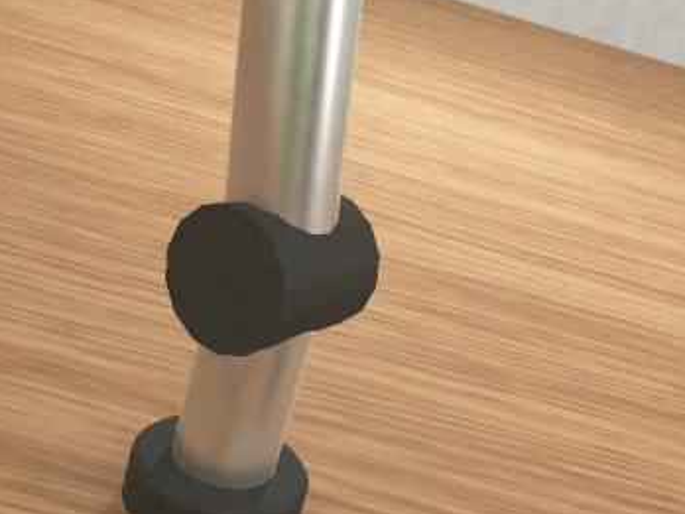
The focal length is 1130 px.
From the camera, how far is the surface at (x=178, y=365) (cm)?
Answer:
Approx. 79.7 cm.
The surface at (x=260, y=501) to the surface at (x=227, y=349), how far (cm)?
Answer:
Approx. 9.5 cm.
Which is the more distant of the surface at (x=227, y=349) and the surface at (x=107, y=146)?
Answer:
The surface at (x=107, y=146).
